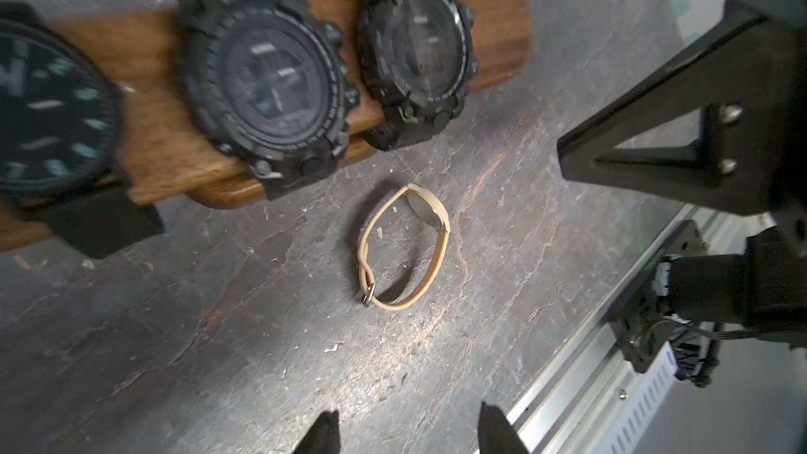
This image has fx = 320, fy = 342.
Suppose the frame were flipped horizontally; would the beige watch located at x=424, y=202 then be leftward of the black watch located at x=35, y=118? Yes
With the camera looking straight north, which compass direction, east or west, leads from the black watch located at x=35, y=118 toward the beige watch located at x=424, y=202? East
